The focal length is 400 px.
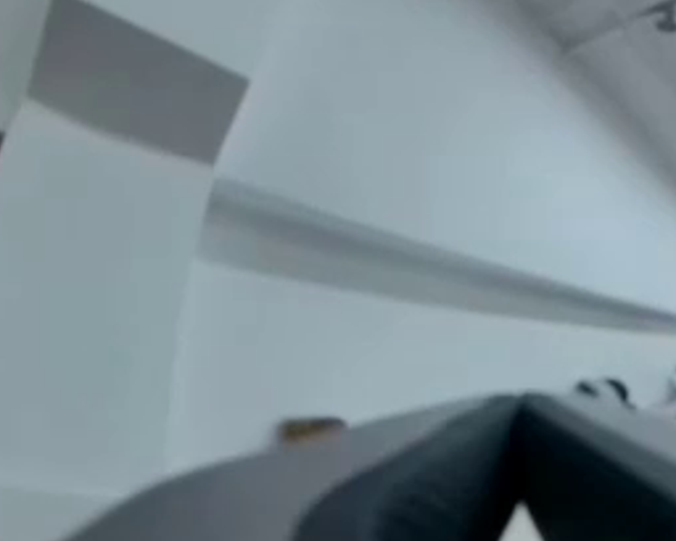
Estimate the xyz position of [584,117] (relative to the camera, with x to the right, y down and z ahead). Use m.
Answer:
(1.388, -0.892, 1.882)

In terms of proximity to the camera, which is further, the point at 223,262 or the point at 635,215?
the point at 635,215

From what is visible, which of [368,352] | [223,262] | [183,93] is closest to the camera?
[183,93]

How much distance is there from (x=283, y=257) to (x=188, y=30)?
23.11 inches

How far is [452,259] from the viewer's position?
1.284 m

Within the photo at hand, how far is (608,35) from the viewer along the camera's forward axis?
5.584 feet

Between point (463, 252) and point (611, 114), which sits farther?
point (611, 114)

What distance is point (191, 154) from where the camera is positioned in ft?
2.740

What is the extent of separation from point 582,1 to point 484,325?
1.838 m

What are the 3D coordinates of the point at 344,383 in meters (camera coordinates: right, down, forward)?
(0.009, 0.307, 1.127)

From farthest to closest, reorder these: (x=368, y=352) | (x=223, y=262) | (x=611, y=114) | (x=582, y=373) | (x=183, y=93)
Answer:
(x=611, y=114) > (x=582, y=373) > (x=368, y=352) > (x=223, y=262) > (x=183, y=93)

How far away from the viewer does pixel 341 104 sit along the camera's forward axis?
3.521ft

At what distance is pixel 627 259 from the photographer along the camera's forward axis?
1828 mm

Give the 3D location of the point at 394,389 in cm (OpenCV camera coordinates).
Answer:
(15.3, 35.3, 119.5)

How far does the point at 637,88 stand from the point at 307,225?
2.566 metres

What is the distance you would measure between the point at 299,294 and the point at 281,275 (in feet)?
0.223

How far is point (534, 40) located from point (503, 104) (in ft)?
2.314

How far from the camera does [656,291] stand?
1.994 meters

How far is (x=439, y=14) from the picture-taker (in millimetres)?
1357

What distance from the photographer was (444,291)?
1.356m

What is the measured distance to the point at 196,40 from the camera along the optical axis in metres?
0.706

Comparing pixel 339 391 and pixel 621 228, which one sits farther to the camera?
pixel 621 228

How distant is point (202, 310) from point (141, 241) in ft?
0.860
